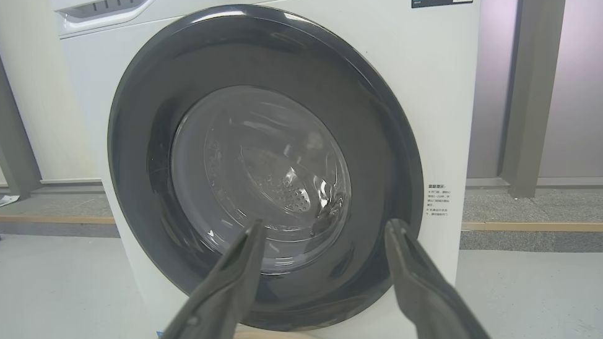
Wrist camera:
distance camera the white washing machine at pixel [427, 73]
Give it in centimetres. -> 36.2 centimetres
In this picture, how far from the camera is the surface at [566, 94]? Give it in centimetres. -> 110.4 centimetres
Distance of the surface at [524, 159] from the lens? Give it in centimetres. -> 113.3 centimetres
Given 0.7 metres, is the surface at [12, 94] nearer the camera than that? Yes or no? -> No
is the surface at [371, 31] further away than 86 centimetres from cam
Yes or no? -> No
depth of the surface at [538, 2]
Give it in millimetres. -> 1011 millimetres
